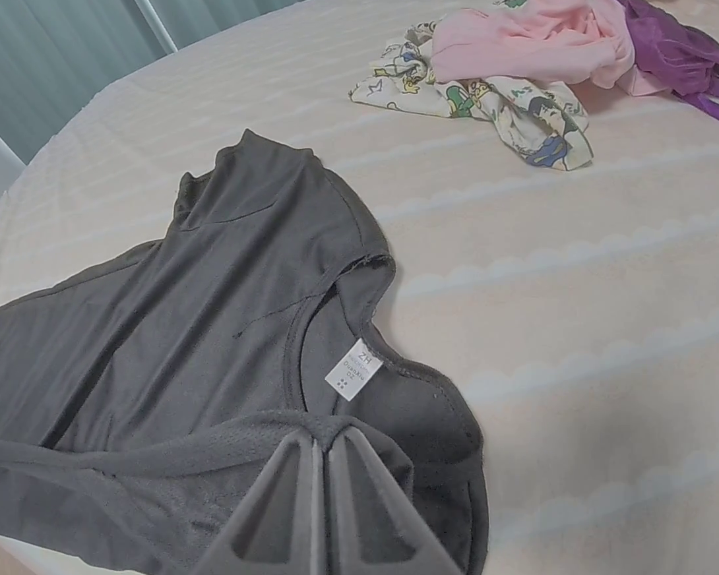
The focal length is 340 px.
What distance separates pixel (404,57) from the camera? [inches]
~15.0 in
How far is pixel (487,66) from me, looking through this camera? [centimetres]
~28.1 cm
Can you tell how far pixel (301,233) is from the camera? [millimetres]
~278 mm
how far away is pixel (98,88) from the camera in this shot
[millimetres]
~1339 mm
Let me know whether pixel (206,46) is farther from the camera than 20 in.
yes
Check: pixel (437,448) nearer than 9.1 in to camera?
yes
